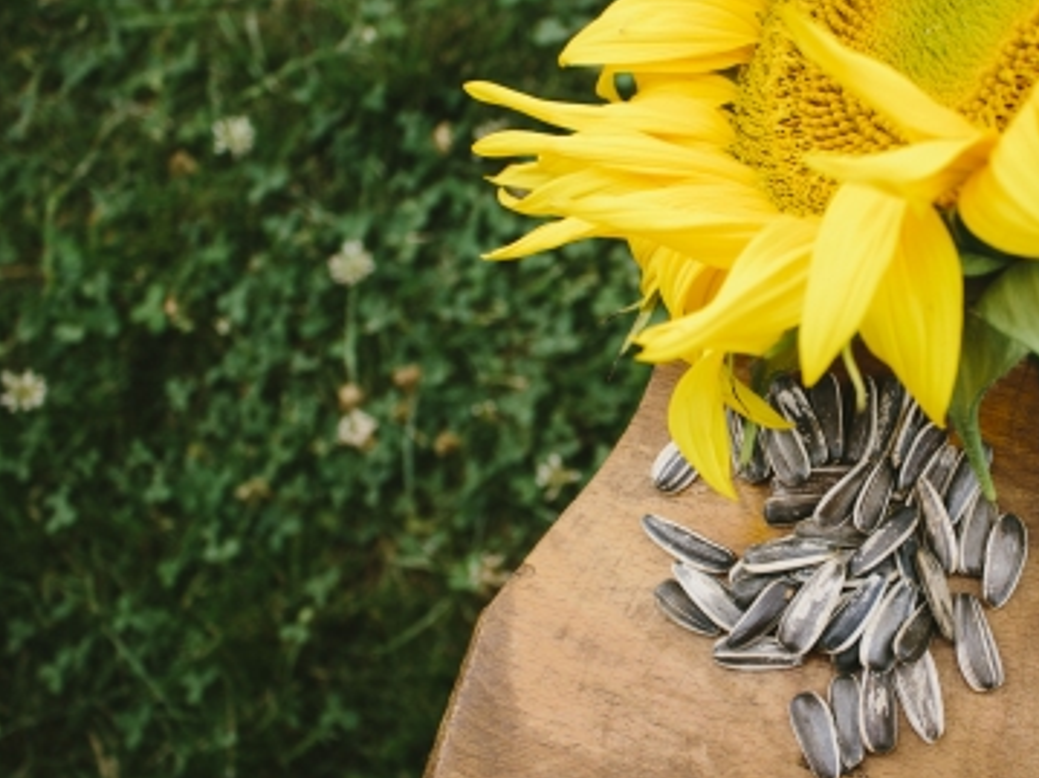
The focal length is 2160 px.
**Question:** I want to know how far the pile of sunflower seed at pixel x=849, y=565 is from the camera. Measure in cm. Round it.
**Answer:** Approx. 43 centimeters

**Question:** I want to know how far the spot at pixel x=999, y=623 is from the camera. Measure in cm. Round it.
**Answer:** Approx. 41 centimeters

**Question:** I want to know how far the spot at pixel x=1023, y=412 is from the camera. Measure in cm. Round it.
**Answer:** Approx. 42 centimeters

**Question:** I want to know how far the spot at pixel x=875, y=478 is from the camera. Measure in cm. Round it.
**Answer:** Approx. 43 centimeters

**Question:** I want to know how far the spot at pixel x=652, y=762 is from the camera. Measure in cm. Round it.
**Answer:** Approx. 41 centimeters

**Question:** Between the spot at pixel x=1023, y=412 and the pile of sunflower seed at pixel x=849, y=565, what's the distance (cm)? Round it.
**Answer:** Approx. 5 centimeters

